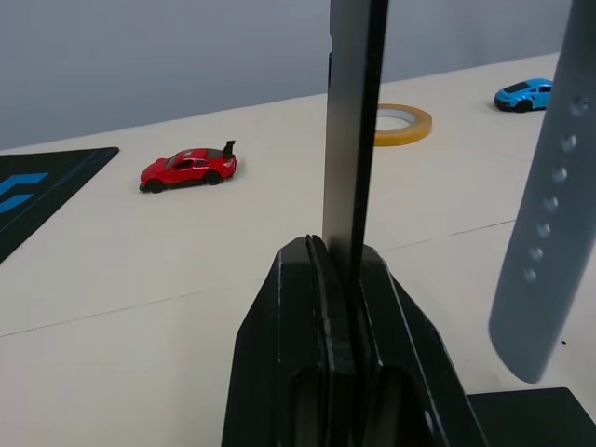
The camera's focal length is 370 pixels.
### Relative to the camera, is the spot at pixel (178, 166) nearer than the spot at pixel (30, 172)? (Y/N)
Y

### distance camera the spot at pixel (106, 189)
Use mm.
Relative to the camera, the spot at pixel (106, 189) sits at a depth of 396 millimetres.

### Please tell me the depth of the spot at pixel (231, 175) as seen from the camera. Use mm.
In this image, the depth of the spot at pixel (231, 175) is roughly 379 millimetres.

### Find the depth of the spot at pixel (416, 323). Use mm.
From the lens, the spot at pixel (416, 323) is about 64 millimetres away.

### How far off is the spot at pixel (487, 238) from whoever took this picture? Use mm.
The z-distance from the camera to the spot at pixel (487, 238) is 252 millimetres.

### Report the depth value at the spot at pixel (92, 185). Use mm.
Seen from the camera, the spot at pixel (92, 185) lies at a depth of 407 millimetres.

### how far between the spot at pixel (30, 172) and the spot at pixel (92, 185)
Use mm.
The Euclidean distance from the spot at pixel (30, 172) to the spot at pixel (92, 185) measures 121 millimetres.

